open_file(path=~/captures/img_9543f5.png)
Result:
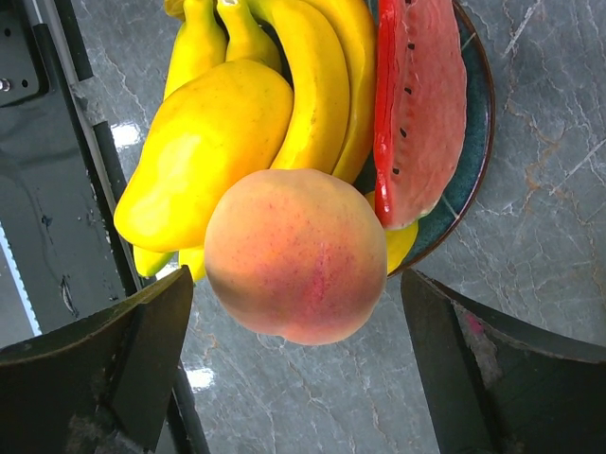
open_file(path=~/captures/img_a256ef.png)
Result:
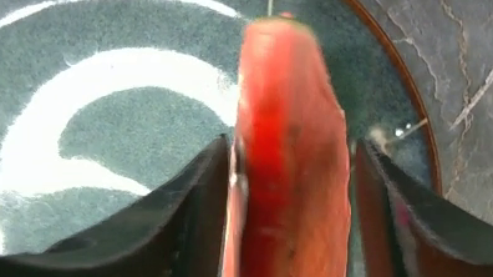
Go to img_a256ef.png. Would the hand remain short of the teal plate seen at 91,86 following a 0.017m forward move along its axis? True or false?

true

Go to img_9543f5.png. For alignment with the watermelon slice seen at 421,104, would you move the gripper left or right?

right

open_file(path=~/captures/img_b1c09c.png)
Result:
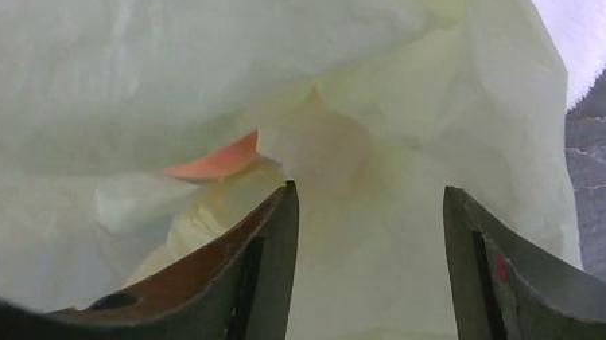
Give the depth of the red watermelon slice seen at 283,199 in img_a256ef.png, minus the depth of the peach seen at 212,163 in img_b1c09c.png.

-0.052m

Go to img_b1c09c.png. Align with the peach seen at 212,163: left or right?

left

